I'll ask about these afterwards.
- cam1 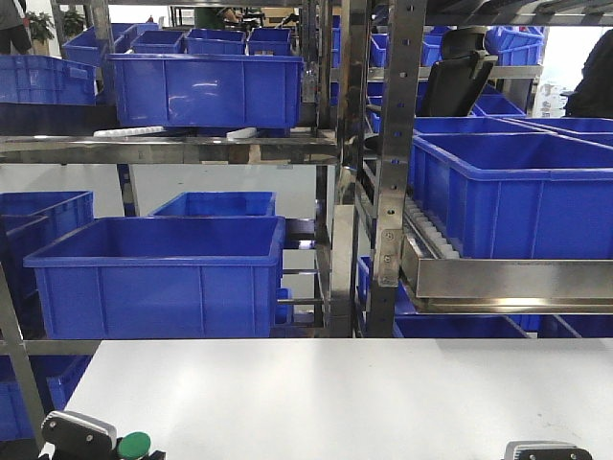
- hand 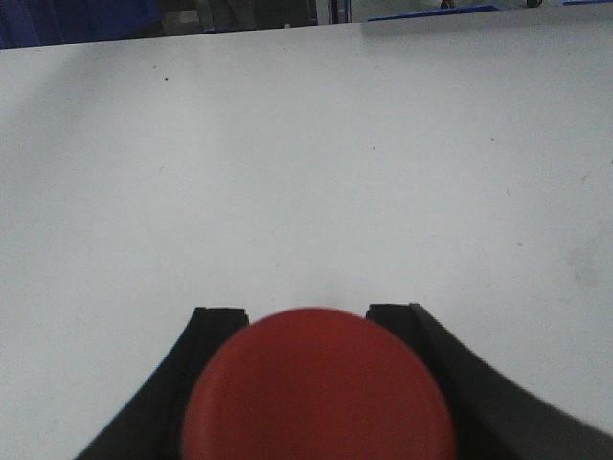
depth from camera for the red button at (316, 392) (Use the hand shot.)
Around 7.6cm.
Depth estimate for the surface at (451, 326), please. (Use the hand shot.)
That's 14.9cm.
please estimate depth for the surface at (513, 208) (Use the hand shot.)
Somewhere near 18.3cm.
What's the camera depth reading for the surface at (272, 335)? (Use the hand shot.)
The surface at (272, 335) sits about 8.5cm away.
